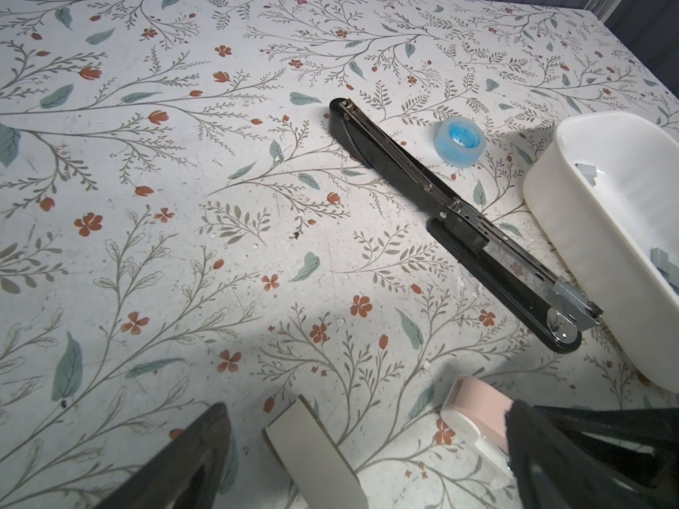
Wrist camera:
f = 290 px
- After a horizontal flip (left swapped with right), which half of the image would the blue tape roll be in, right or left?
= left
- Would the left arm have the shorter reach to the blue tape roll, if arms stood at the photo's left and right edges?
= no
